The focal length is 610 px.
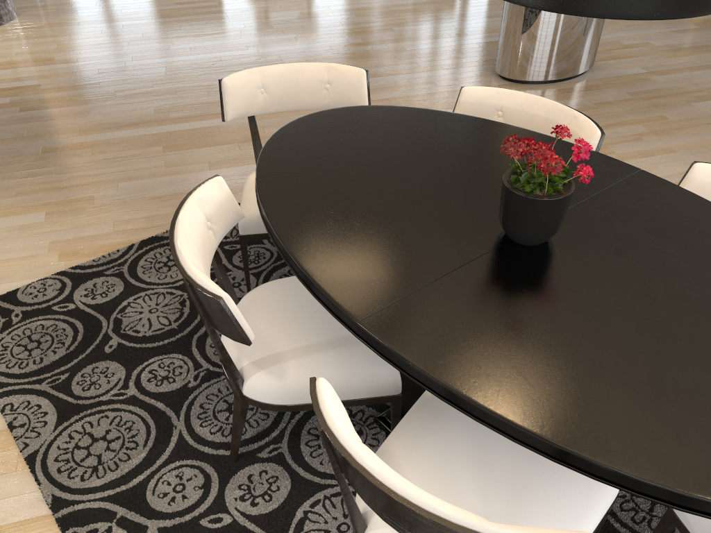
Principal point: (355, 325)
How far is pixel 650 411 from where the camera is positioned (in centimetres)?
125

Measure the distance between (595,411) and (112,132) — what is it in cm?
370

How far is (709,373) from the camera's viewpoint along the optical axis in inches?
52.4

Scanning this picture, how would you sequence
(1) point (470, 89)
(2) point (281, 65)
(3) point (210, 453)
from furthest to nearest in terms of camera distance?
1. (2) point (281, 65)
2. (1) point (470, 89)
3. (3) point (210, 453)

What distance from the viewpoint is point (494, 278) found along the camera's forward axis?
158 cm

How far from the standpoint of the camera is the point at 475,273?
1.59m

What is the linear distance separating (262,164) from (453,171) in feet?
2.07

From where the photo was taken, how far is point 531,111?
2373 mm

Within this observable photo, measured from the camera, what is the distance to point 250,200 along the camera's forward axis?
8.21 ft

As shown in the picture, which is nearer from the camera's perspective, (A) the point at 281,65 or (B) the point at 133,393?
(B) the point at 133,393

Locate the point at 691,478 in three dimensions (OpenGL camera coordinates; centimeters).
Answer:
(62, -28, -113)

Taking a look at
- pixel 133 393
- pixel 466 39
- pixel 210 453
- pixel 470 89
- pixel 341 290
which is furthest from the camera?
pixel 466 39

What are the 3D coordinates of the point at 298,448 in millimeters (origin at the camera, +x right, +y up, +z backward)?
(-195, -425, -2109)

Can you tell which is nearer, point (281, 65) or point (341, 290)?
point (341, 290)

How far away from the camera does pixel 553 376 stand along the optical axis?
4.35 ft

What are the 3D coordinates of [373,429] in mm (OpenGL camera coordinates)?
(62, -369, -2161)

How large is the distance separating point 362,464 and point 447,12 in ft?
19.2

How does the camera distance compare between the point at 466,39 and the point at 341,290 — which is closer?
the point at 341,290

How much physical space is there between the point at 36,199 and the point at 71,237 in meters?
0.48

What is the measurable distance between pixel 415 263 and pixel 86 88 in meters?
3.93

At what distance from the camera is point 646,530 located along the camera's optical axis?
1.87 m

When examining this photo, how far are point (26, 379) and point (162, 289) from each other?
672 millimetres

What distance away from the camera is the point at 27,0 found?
624cm
